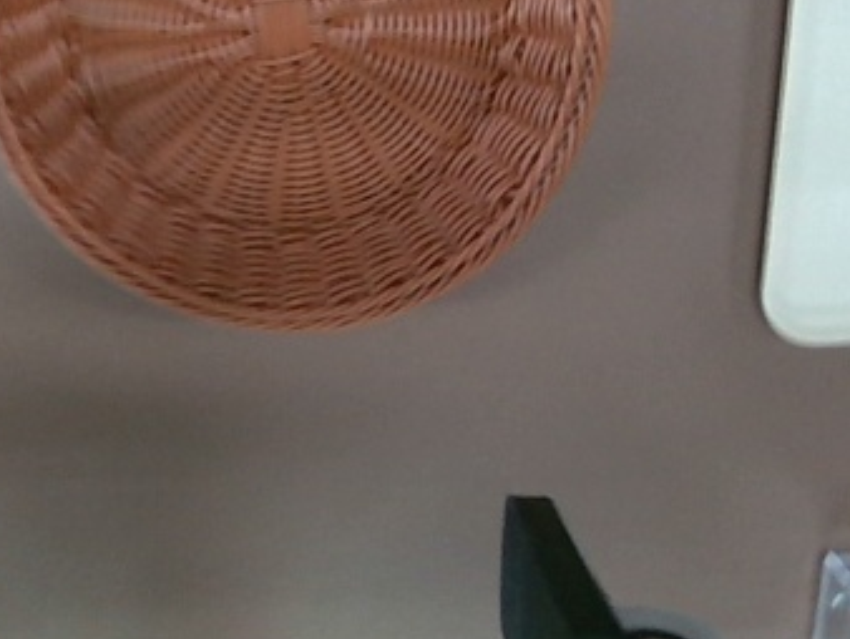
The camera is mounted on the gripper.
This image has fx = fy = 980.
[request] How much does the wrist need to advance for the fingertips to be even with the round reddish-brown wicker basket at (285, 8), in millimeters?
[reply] 338 mm
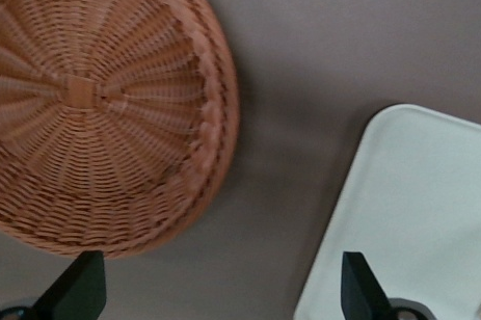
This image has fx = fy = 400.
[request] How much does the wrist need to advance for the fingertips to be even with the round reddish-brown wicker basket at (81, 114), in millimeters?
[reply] 217 mm
